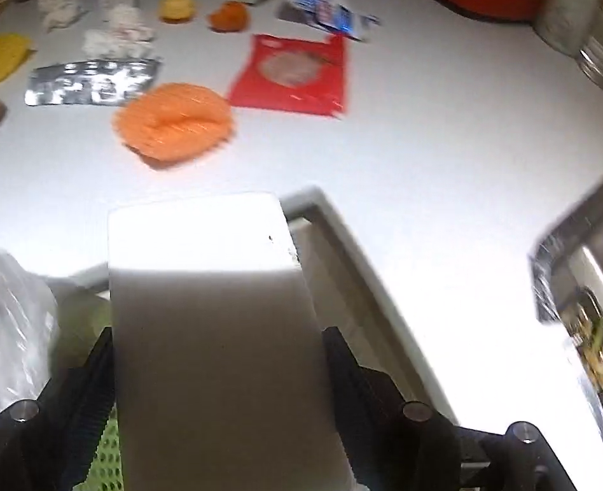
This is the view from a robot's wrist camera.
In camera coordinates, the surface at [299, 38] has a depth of 0.351 m.
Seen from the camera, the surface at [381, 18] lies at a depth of 0.400 m.
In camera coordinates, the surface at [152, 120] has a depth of 0.233 m.
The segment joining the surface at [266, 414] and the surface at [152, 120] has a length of 0.207 m.
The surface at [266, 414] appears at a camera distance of 0.094 m.
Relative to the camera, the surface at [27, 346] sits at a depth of 0.111 m.
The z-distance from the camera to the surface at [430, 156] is 0.279 m.
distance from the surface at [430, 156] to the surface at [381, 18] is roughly 0.231 m
